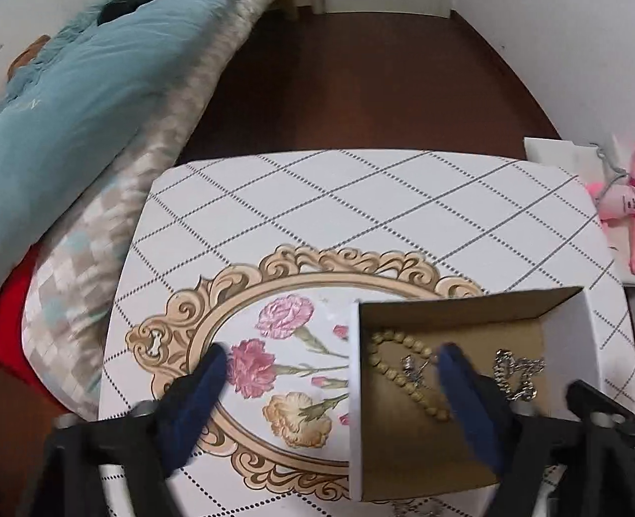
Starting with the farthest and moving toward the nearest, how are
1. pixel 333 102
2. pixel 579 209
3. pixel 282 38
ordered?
pixel 282 38 > pixel 333 102 > pixel 579 209

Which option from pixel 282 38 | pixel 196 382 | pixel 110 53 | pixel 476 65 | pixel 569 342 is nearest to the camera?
pixel 196 382

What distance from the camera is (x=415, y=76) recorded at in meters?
1.123

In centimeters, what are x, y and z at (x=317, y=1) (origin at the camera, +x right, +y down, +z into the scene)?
(-2.3, -169.3, 148.5)

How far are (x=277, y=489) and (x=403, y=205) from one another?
0.279m

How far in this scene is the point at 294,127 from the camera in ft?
3.316

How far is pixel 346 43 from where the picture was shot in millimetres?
1314

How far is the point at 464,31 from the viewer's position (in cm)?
136.9

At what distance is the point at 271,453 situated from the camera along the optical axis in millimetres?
202

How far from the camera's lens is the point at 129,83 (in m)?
0.312

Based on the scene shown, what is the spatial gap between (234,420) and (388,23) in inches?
81.14

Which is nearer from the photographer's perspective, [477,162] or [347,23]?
[477,162]

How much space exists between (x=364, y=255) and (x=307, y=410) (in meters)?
0.141

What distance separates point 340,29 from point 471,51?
76.4 cm

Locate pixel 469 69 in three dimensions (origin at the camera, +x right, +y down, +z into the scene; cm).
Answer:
(73.2, -93.4, 115.0)

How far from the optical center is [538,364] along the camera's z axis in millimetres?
202

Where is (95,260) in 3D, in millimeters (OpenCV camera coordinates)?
(-272, 2, 301)

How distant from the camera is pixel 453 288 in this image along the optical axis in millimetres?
246

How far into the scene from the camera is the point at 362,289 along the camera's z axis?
10.05 inches

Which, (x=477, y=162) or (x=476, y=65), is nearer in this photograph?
(x=477, y=162)

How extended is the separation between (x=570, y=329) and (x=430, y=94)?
116.8cm

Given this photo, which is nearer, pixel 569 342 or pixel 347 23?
pixel 569 342

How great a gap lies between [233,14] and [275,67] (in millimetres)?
640
